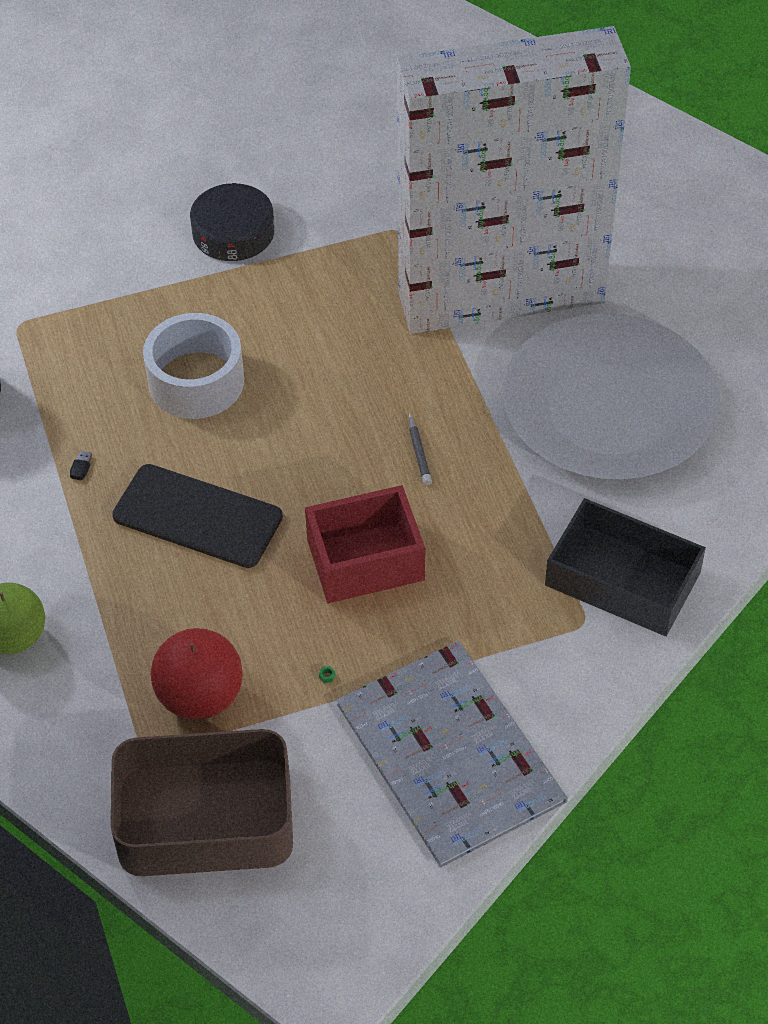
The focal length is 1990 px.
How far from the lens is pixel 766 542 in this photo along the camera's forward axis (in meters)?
1.819

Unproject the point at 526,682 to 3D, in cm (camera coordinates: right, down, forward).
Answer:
(12.4, 14.8, 173.4)

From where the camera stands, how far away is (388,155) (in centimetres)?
212.8

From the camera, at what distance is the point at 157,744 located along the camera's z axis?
165.3 cm

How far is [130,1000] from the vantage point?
238.0cm

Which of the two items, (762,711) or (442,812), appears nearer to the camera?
(442,812)

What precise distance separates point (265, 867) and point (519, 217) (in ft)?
2.156

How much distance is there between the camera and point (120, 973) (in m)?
2.401

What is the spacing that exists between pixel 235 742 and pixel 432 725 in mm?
170

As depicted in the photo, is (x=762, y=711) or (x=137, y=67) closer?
(x=137, y=67)

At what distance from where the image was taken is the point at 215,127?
215.7 cm

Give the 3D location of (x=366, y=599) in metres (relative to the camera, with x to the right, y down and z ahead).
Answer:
(-0.016, 0.078, 1.787)

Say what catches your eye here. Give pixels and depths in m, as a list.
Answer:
- can [232, 222]: 2.022 m
- bin [365, 544]: 1.819 m

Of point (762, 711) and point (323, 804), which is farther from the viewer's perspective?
point (762, 711)

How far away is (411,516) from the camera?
177.9 cm

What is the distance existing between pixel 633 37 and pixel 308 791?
6.827ft

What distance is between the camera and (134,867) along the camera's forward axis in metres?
1.616

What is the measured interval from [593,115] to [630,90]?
1.371ft
